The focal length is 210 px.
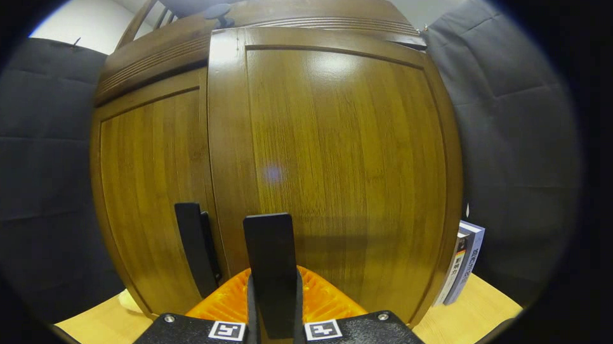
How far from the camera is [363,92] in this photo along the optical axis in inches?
8.02

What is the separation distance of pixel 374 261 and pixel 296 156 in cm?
16.6

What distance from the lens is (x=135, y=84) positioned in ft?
0.643

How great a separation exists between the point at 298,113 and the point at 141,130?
0.215 meters

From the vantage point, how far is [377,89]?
8.14 inches

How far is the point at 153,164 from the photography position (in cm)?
20.6

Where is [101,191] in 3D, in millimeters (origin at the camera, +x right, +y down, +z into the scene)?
(-321, 33, 198)

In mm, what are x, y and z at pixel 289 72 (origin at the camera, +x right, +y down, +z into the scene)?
(-14, -115, 184)

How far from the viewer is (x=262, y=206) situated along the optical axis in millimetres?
178

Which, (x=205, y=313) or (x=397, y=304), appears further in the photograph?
(x=397, y=304)

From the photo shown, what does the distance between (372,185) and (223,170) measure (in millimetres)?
150

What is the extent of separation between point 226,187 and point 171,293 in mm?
244

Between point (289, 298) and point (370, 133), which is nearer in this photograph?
point (289, 298)

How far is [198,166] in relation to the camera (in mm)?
208

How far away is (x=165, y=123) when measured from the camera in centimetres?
20.6

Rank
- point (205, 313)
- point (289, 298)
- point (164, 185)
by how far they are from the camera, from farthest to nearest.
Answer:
point (164, 185) > point (289, 298) > point (205, 313)

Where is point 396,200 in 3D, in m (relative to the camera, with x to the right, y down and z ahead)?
(0.103, 0.035, 0.214)

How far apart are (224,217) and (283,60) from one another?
0.615 ft

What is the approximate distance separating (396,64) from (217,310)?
31.8cm

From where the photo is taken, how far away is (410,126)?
21.4cm

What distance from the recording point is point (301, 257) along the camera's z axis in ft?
0.632

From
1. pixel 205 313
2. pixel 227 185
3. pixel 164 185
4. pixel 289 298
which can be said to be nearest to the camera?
pixel 205 313
